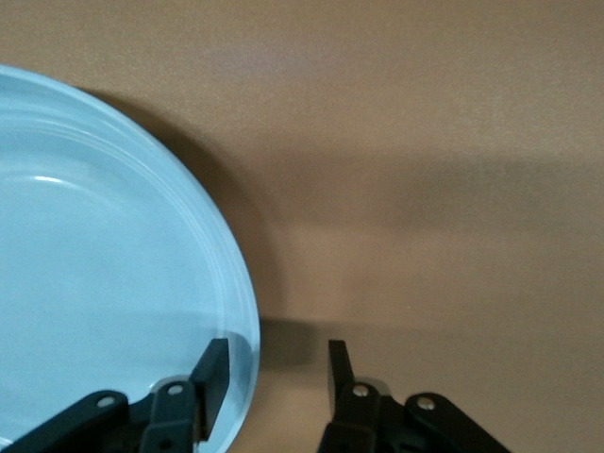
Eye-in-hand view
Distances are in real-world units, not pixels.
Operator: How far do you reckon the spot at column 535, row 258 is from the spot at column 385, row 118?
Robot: 3.5 in
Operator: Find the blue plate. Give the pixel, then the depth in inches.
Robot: column 104, row 283, 6.0 in
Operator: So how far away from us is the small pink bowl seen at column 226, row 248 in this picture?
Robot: This photo doesn't show any small pink bowl.
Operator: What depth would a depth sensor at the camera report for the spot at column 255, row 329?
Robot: 5.6 in
